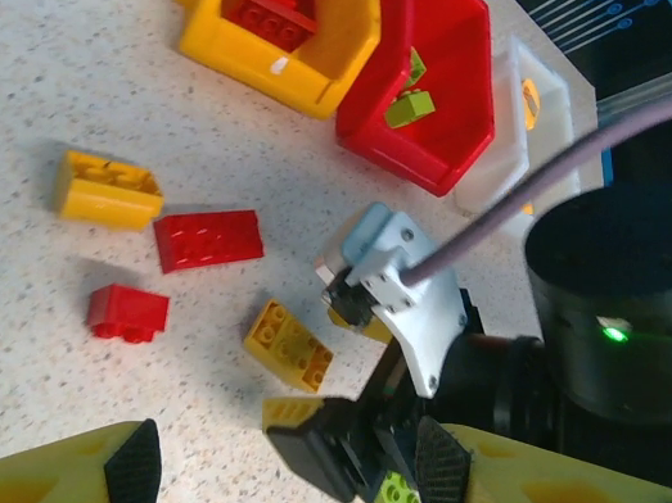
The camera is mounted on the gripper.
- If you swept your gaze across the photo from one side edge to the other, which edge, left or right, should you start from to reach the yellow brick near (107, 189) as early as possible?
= left
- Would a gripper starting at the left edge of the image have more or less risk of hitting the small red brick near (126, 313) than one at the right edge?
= more
